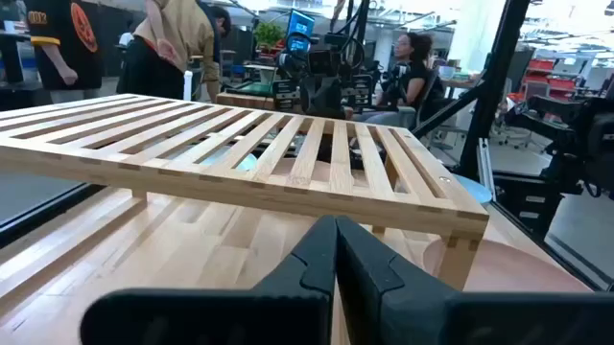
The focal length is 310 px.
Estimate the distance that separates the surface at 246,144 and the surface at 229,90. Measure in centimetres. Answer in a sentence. The direct distance between the surface at 246,144 and the surface at 229,90 works out to 186.2 centimetres.
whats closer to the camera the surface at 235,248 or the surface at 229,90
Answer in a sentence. Between the surface at 229,90 and the surface at 235,248, the nearer to the camera turns out to be the surface at 235,248.
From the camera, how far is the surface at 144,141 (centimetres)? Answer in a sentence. Along the camera's viewing axis, the surface at 144,141 is 24.8 centimetres out.
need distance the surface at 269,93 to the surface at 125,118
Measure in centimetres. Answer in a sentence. The 3D distance between the surface at 269,93 and the surface at 125,118 comes to 161.7 centimetres.
